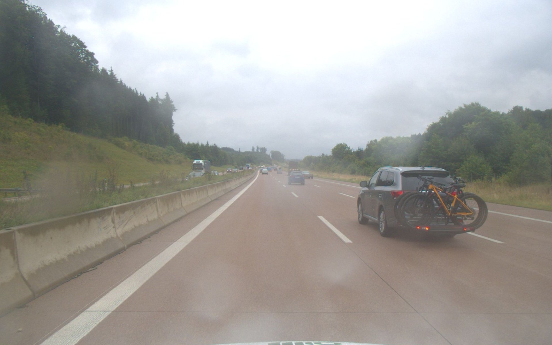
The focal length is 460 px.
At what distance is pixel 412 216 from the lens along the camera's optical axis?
9076 millimetres

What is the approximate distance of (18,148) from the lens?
64.3 meters

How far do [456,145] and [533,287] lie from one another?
6599 centimetres

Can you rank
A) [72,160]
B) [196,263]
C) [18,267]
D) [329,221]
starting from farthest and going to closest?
[72,160], [329,221], [196,263], [18,267]

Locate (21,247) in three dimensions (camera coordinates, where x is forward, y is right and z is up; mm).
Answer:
(5532, -3087, -887)

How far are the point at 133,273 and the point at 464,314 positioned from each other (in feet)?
14.9

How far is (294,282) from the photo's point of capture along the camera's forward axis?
6454mm

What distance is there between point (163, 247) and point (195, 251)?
87 centimetres

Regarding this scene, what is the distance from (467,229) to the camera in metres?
8.63

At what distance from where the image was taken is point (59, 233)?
6593 mm

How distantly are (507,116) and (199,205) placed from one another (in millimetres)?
66873

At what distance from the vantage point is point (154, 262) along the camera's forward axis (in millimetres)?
7736

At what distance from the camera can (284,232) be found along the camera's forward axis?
38.3ft

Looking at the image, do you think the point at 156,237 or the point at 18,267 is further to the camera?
the point at 156,237

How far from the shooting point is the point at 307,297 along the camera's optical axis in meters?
5.64

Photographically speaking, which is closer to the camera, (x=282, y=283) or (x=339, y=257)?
(x=282, y=283)

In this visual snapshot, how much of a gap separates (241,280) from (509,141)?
6465cm

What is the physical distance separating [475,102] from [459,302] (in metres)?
78.5

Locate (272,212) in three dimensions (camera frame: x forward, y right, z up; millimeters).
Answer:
(17445, -303, -1516)

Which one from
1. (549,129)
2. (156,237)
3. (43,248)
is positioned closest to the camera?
(43,248)

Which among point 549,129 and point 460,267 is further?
point 549,129

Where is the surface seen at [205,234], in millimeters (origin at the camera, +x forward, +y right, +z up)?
(11337, -1835, -1504)

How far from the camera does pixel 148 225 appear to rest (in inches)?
434
